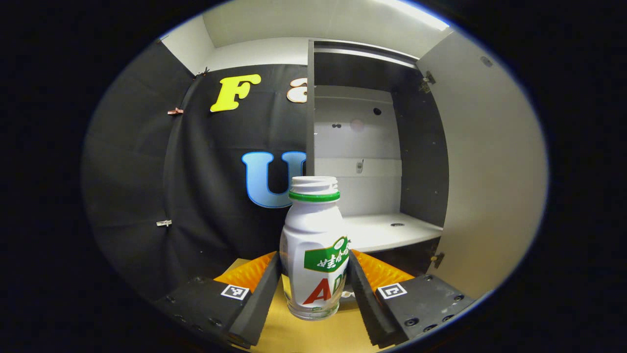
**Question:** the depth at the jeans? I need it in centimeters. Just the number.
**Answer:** Not in the image.

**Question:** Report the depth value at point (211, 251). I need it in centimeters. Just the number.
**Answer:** 65.5

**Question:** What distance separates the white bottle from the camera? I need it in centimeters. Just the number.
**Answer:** 10.2

